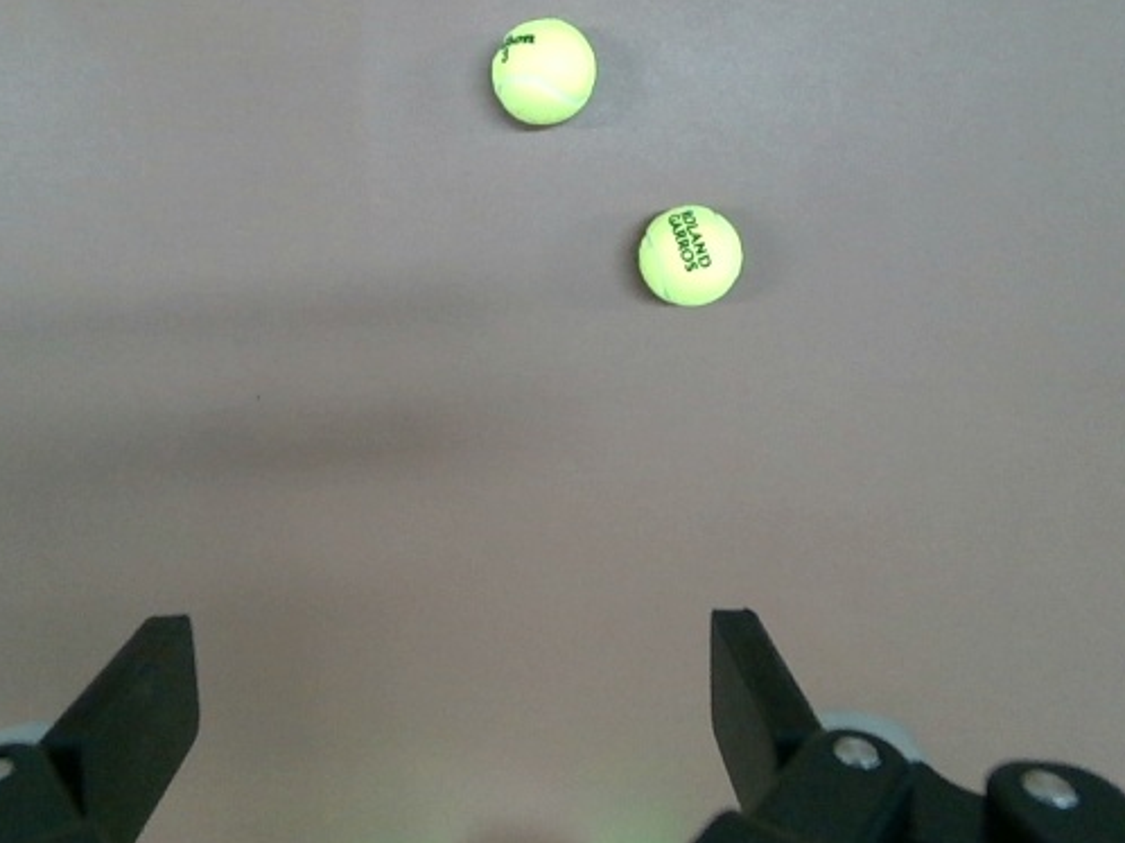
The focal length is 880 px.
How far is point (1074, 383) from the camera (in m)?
0.634
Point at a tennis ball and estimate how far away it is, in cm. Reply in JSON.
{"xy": [543, 66], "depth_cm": 54.8}
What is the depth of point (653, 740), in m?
0.684
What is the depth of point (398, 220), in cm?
62.2
